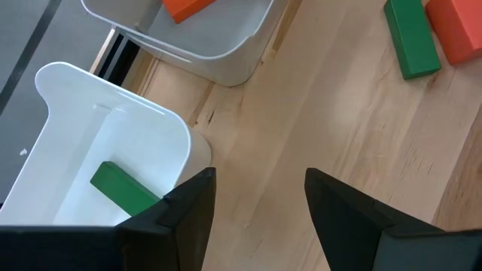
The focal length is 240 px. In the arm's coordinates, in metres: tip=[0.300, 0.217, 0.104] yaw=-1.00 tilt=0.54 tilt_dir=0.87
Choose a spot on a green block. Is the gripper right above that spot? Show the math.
Green block: pixel (419, 60)
Where the gripper would land: (276, 179)
Gap right in the image ≈ 0.121 m
Gap up in the image ≈ 0.097 m
Image right, in the arm's axes = (cos(yaw), sin(yaw)) = (cos(-1.00), sin(-1.00)) = (0.540, -0.841)
Image up, in the arm's axes = (-sin(yaw), cos(yaw)) = (0.841, 0.540)
Move = gap right × image right + gap up × image up = 0.121 × (0.540, -0.841) + 0.097 × (0.841, 0.540) = (0.147, -0.049) m
Goal = tip + move = (0.300, 0.217) + (0.147, -0.049) = (0.447, 0.168) m
Length of the move = √(0.147² + (-0.049)²) = 0.155 m
Lined up (within 0.02 m)? 0.155 ≥ 0.02, so no
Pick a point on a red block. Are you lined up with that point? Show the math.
Red block: pixel (454, 15)
Where the gripper would land: (276, 179)
Gap right in the image ≈ 0.145 m
Gap up in the image ≈ 0.127 m
Image right, in the arm's axes = (cos(yaw), sin(yaw)) = (cos(-1.00), sin(-1.00)) = (0.540, -0.841)
Image up, in the arm's axes = (-sin(yaw), cos(yaw)) = (0.841, 0.540)
Move = gap right × image right + gap up × image up = 0.145 × (0.540, -0.841) + 0.127 × (0.841, 0.540) = (0.185, -0.053) m
Goal = tip + move = (0.300, 0.217) + (0.185, -0.053) = (0.485, 0.164) m
Length of the move = √(0.185² + (-0.053)²) = 0.192 m
Lined up (within 0.02 m)? 0.192 ≥ 0.02, so no
